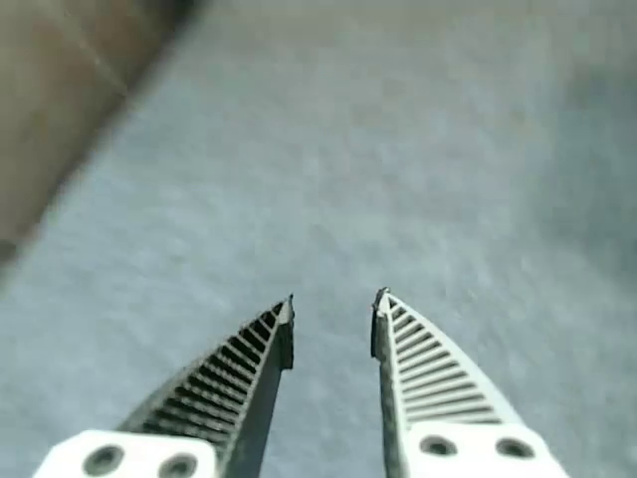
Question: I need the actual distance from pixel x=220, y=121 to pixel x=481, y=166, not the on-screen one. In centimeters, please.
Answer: 27.4 cm

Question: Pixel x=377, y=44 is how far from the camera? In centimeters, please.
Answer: 43.2 cm

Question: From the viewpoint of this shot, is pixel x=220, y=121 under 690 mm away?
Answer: yes

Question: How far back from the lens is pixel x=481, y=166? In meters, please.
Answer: 0.296 m

